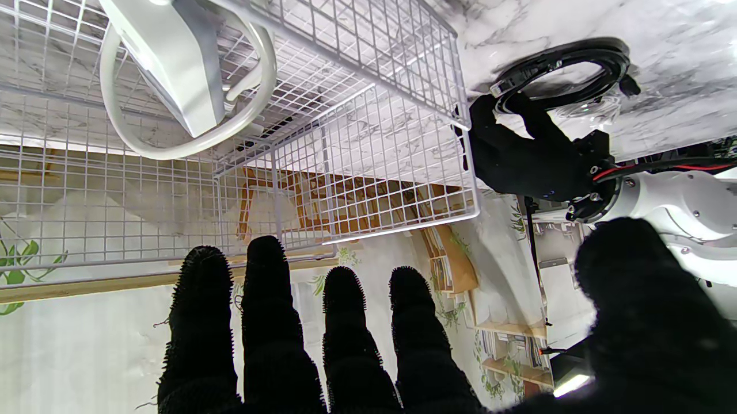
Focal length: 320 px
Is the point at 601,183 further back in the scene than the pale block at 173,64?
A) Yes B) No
A) Yes
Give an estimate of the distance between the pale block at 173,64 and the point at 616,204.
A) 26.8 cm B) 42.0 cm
B) 42.0 cm
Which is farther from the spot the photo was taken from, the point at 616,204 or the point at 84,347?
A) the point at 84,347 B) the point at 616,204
A) the point at 84,347
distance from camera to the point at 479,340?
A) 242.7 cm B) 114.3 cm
B) 114.3 cm
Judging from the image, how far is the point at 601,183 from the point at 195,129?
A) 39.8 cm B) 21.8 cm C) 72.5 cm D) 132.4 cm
A) 39.8 cm
